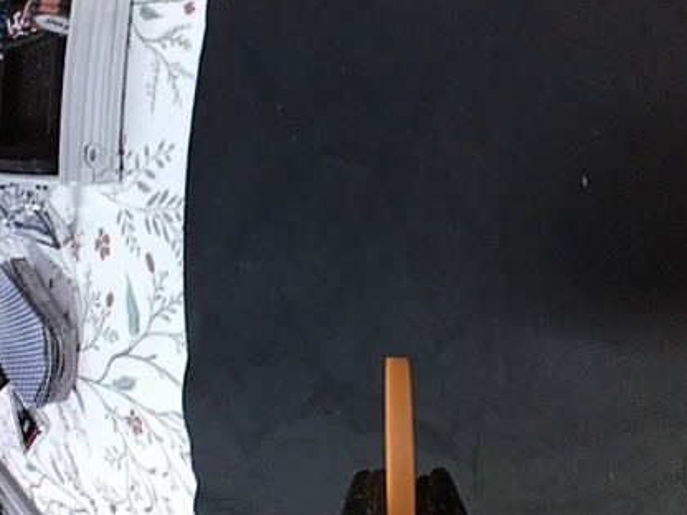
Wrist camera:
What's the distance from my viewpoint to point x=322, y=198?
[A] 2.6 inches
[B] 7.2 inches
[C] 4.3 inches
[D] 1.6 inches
B

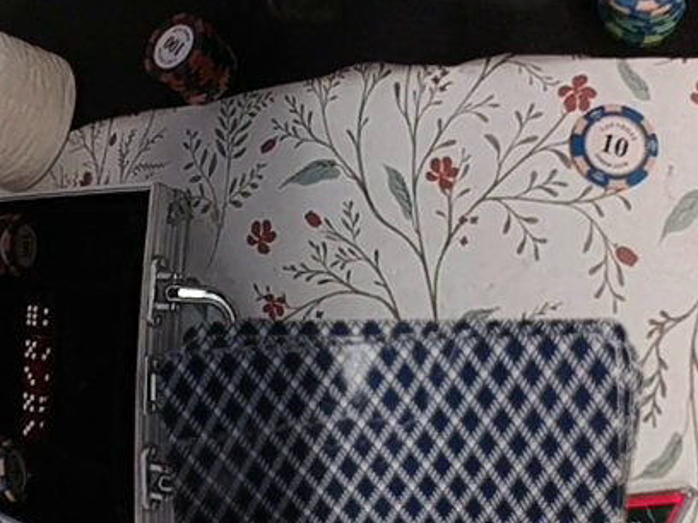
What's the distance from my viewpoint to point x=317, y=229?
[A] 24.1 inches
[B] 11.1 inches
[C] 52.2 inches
B

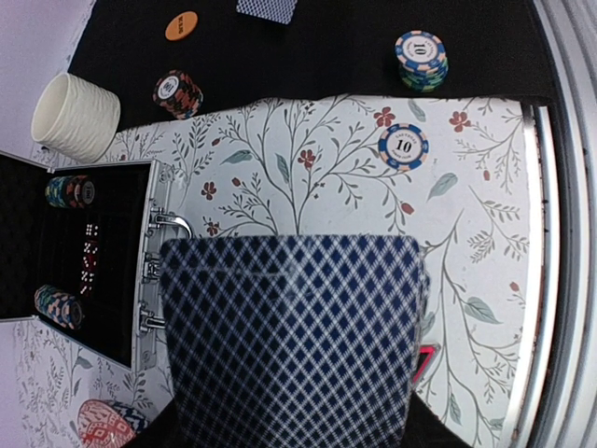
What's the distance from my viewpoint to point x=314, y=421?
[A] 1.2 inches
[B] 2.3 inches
B

